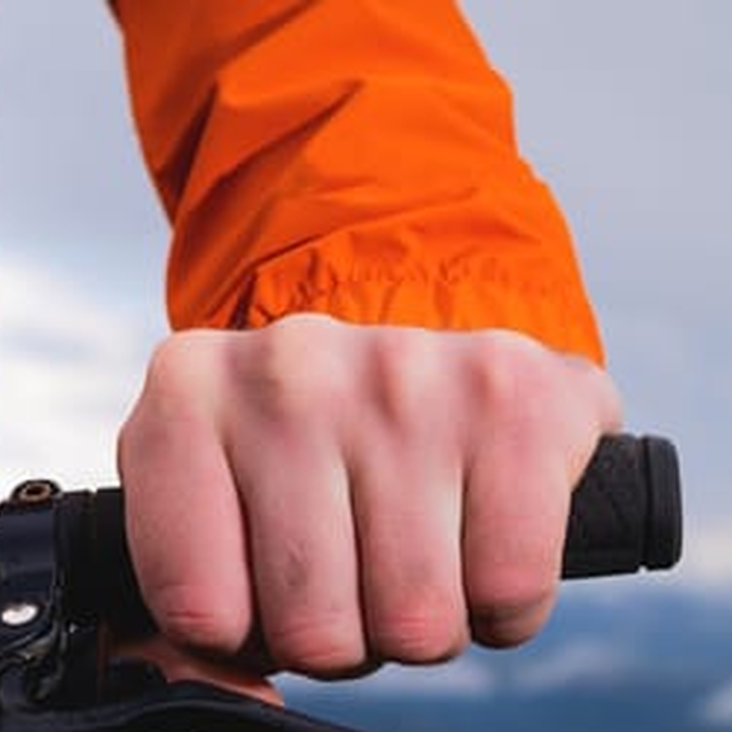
distance camera to the black handlebar grip seen at 595,528 (meters) = 0.597
distance camera to the brake lever seen at 13,707 (meters) = 0.585
width of the black handlebar grip seen at 595,528 (meters) = 0.029
the black handlebar grip seen at 595,528 len (meters) = 0.129
the black handlebar grip seen at 595,528 distance from the brake lever seen at 13,707 (meters) = 0.128
